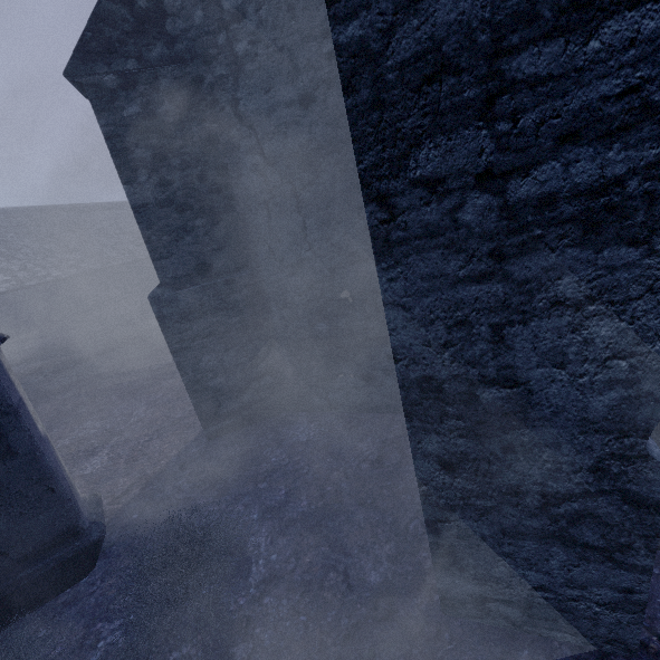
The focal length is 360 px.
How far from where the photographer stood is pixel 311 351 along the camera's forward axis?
5.07 m

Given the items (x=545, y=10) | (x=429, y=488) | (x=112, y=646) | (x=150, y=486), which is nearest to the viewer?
(x=545, y=10)

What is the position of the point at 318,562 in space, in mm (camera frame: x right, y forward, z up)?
(-98, 3028, -1993)

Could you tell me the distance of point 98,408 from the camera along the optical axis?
7571 millimetres

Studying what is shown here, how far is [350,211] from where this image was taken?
4.18 meters

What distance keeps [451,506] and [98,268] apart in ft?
109

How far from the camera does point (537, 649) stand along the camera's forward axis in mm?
2168

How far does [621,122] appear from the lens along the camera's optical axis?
1.27 meters

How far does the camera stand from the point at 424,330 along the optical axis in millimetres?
1771

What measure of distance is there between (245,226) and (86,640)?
4.40 m

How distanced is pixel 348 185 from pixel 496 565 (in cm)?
370

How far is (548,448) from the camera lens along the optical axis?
1.77m

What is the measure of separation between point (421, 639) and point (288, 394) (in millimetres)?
3560

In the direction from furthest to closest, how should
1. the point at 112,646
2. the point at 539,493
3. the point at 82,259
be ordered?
the point at 82,259 → the point at 112,646 → the point at 539,493

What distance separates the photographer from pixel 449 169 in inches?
58.6

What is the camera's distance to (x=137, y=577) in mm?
2939

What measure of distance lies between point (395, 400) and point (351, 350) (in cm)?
92

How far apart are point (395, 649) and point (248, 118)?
16.8 feet

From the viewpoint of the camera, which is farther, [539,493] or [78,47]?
[78,47]

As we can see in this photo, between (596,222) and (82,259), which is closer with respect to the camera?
(596,222)

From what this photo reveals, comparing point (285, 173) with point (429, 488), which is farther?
point (285, 173)

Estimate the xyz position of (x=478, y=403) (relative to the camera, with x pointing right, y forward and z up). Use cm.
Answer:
(75, 181, -37)

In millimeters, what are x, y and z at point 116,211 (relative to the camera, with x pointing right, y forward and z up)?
(-21996, 36647, 12176)
